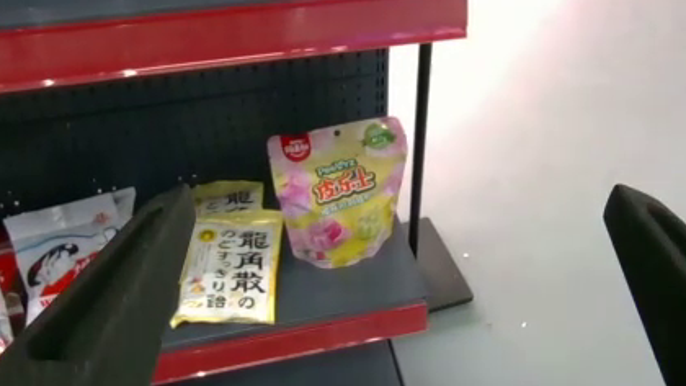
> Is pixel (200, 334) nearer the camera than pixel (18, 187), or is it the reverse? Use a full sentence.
Measured from the camera, the closer of pixel (200, 334) and pixel (18, 187) is pixel (200, 334).
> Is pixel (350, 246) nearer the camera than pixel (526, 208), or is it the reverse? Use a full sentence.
Measured from the camera, the closer of pixel (350, 246) and pixel (526, 208) is pixel (350, 246).
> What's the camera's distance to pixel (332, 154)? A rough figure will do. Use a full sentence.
From the viewpoint of this photo, pixel (332, 154) is 66 cm away.
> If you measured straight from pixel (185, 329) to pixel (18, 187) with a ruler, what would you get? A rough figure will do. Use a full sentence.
The real-world distance between pixel (185, 329) and pixel (18, 187) is approximately 36 cm.
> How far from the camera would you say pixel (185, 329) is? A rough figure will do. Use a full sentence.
Pixel (185, 329) is at a depth of 68 cm.
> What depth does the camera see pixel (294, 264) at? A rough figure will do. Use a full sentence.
Judging by eye, pixel (294, 264) is 76 cm from the camera.
